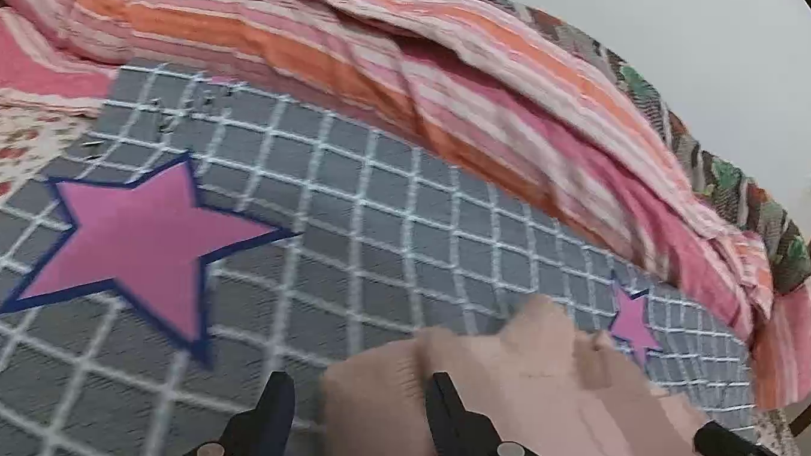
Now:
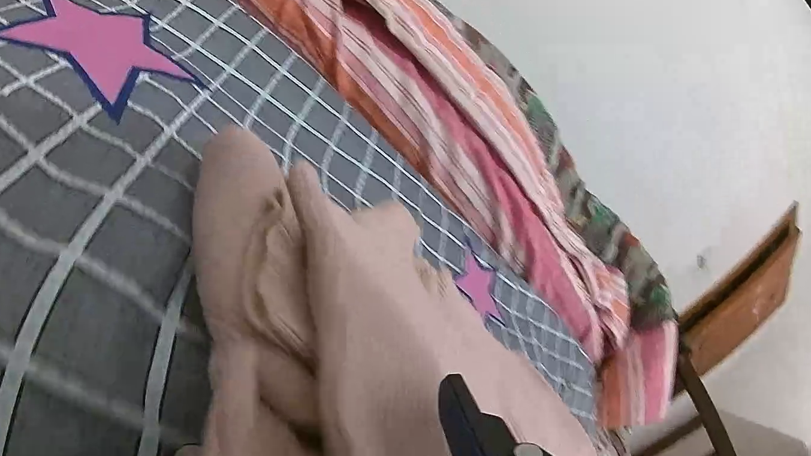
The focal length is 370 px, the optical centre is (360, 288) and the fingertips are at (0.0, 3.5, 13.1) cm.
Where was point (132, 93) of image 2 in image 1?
[210, 308]
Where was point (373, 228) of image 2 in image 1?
[528, 353]
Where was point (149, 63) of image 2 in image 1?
[213, 239]
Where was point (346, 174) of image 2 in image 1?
[479, 261]
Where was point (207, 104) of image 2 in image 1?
[302, 264]
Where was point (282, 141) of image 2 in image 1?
[398, 256]
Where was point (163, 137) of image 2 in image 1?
[271, 362]
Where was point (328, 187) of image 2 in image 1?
[466, 294]
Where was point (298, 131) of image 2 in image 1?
[412, 229]
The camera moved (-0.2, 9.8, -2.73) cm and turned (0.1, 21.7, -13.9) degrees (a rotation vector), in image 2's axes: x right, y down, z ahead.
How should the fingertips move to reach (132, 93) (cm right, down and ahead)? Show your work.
Same point in image 1: (210, 308)
Lens distortion: too large to triangulate
Depth: about 16.1 cm
Right of the camera: about -13.1 cm
Down from the camera: about -11.2 cm
Offset = (right, down, depth) - fingertips = (-13.1, -11.2, 16.1) - (0.0, 3.5, 13.1) = (-13.1, -14.7, 3.0) cm
Between the fingers? no
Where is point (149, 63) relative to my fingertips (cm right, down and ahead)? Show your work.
Same point in image 1: (213, 239)
Lens distortion: too large to triangulate
Depth: about 19.2 cm
Right of the camera: about -14.8 cm
Down from the camera: about -15.8 cm
Offset = (right, down, depth) - fingertips = (-14.8, -15.8, 19.2) - (0.0, 3.5, 13.1) = (-14.8, -19.3, 6.1) cm
Between the fingers? no
